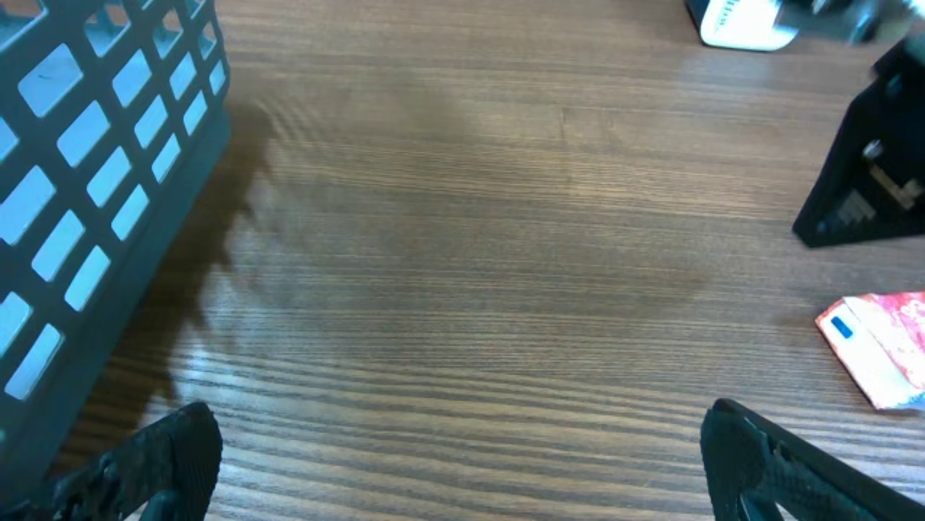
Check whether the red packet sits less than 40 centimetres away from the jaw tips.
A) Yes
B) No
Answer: A
